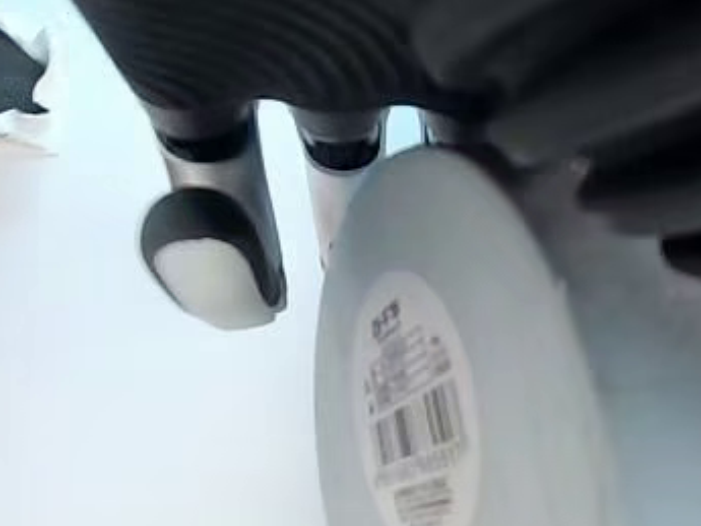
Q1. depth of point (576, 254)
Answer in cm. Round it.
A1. 7

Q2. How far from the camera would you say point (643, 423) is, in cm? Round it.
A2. 6

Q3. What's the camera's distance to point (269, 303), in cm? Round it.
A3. 13

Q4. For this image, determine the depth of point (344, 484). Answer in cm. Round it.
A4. 12

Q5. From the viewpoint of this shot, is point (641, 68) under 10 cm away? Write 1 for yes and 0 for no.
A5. 1

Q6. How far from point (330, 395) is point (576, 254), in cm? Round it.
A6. 7

